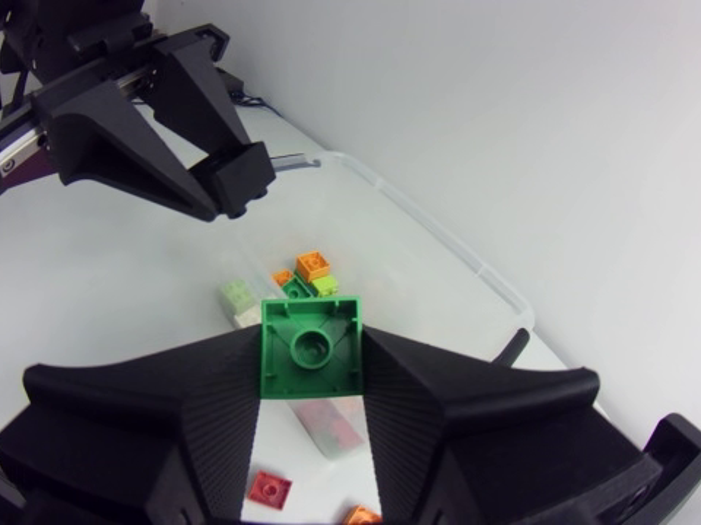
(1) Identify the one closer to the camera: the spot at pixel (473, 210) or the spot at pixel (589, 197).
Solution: The spot at pixel (589, 197)
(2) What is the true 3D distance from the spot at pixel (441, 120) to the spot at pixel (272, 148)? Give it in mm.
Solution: 391 mm
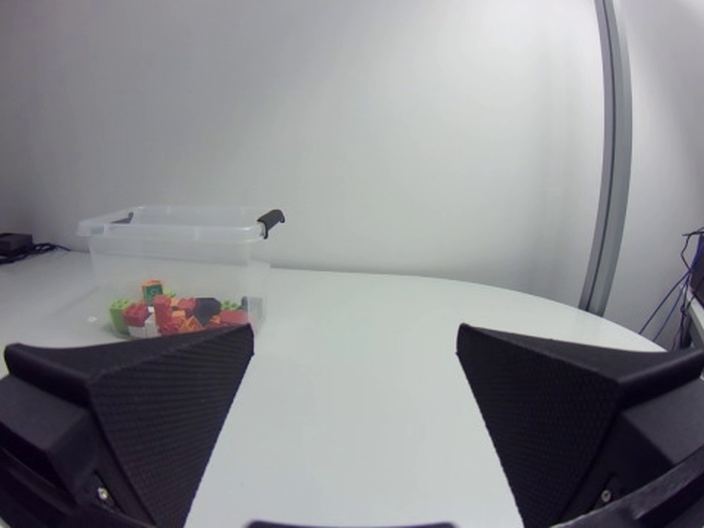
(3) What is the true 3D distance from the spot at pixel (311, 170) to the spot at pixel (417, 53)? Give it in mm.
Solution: 386 mm
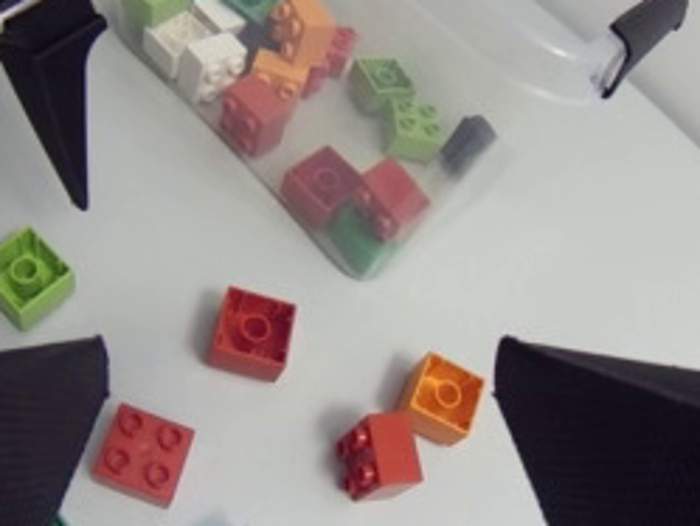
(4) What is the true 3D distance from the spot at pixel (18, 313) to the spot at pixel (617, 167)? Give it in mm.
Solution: 432 mm
